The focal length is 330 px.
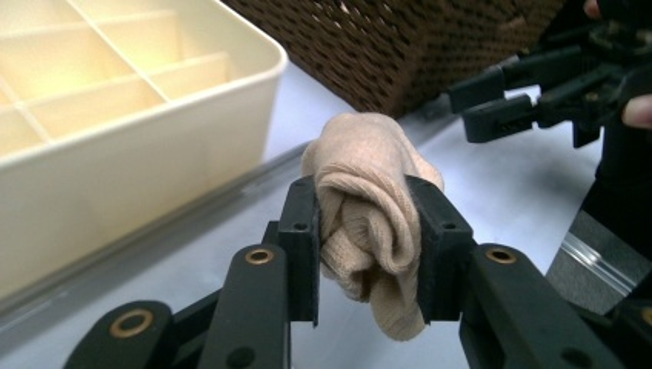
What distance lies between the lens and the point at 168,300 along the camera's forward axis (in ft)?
0.524

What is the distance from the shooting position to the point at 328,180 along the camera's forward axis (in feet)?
0.278

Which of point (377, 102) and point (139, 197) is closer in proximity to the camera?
point (139, 197)

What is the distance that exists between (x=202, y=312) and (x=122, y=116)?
0.573ft

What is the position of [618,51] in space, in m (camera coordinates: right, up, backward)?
(0.181, 0.082, -0.205)

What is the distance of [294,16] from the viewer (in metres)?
0.297

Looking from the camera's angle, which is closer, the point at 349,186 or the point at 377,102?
the point at 349,186

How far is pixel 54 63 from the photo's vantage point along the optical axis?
0.208 meters

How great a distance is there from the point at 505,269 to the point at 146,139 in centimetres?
13.7

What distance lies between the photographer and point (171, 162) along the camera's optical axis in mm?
159

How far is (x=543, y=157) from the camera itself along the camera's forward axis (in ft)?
1.017

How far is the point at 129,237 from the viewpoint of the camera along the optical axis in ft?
0.559

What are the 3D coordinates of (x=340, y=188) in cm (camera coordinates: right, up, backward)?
(0.4, -0.1, -8.4)

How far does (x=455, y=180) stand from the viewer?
263 millimetres

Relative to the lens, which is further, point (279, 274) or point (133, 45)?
point (133, 45)

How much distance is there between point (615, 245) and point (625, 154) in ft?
3.938

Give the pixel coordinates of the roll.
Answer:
[368,223]
